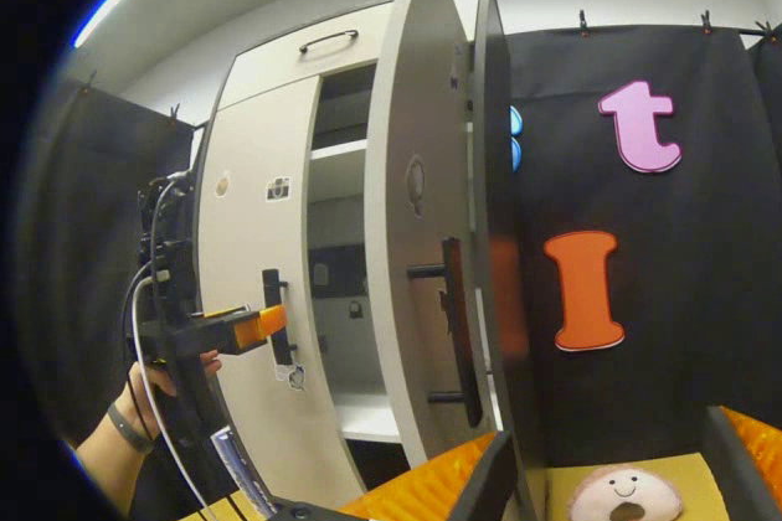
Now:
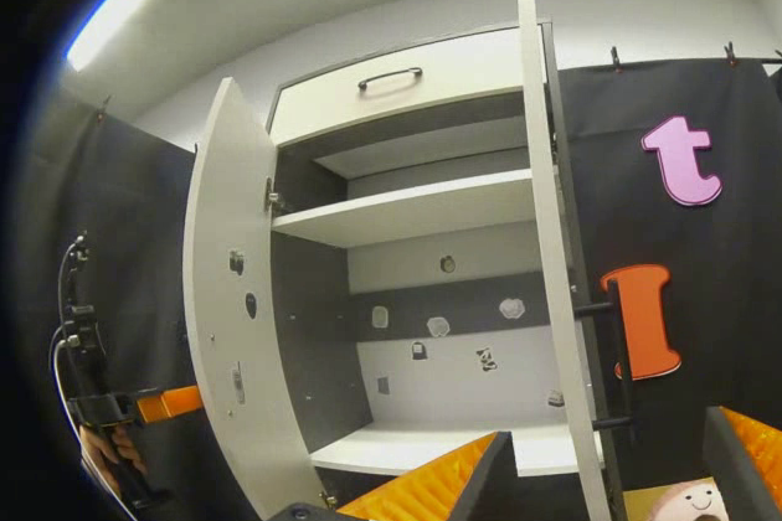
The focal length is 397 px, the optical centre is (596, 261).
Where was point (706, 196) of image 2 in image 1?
[663, 164]
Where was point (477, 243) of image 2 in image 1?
hidden
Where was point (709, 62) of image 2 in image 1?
[681, 29]
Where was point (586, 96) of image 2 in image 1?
[547, 57]
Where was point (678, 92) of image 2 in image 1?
[644, 57]
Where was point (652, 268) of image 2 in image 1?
[598, 235]
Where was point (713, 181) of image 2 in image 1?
[671, 149]
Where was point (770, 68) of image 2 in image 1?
[748, 40]
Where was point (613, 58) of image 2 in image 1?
[581, 22]
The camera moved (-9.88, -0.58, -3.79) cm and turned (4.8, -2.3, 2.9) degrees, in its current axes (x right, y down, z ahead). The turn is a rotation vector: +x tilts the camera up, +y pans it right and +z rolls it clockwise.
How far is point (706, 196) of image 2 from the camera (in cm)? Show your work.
Same point in image 1: (663, 164)
Lens distortion: too large to triangulate
Depth by eye ≈ 101.1 cm
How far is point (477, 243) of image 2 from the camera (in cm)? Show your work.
Same point in image 1: hidden, so can't triangulate
Depth by eye ≈ 78.4 cm
